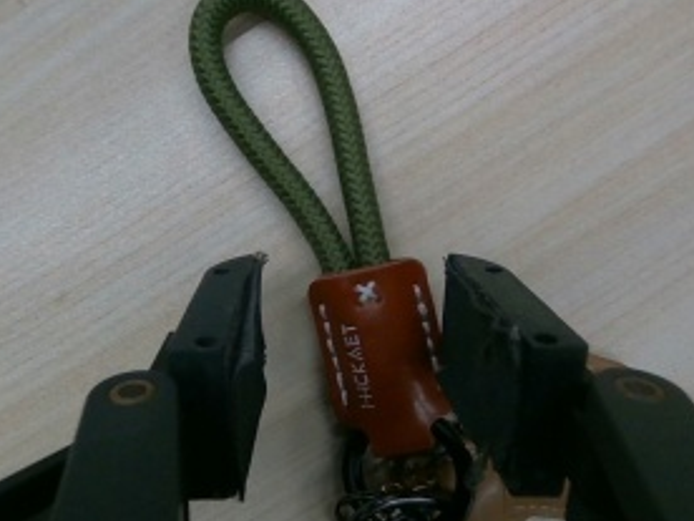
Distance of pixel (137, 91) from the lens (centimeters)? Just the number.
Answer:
11.7
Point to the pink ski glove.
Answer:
no pink ski glove in view
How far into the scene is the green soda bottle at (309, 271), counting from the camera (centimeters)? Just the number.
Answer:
not found
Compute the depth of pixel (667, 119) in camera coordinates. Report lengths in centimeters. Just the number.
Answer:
12.6
